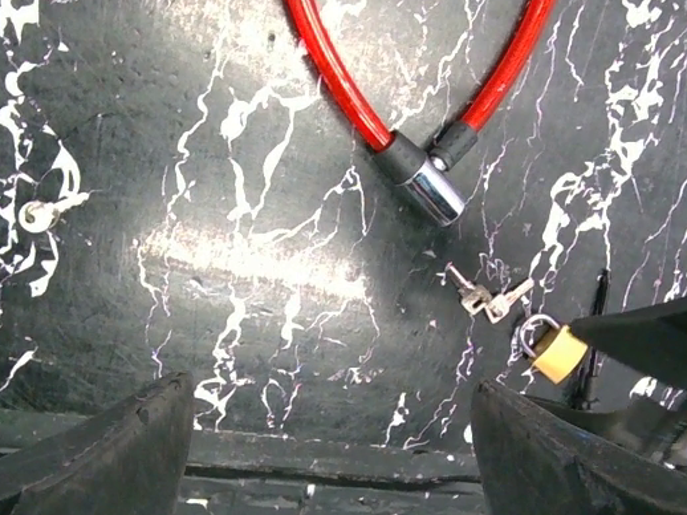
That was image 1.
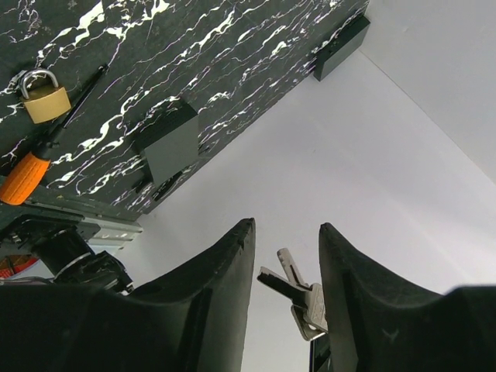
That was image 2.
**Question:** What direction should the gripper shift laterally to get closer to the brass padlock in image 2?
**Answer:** Left

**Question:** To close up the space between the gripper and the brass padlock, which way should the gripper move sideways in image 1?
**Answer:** Right

